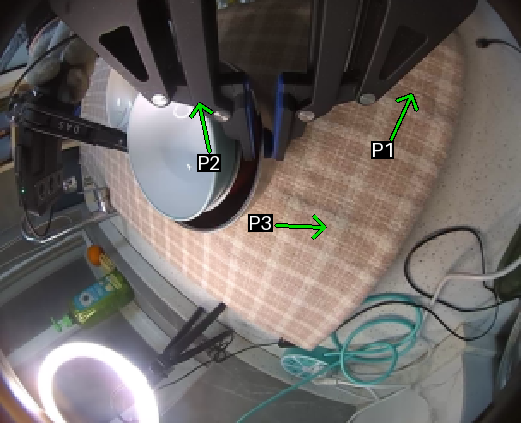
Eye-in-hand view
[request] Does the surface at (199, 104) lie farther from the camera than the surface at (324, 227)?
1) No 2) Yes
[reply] 1
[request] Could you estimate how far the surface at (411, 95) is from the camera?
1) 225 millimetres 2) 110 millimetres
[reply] 2
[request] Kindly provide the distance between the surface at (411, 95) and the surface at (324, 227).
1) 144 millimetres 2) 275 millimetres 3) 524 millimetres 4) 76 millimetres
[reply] 1
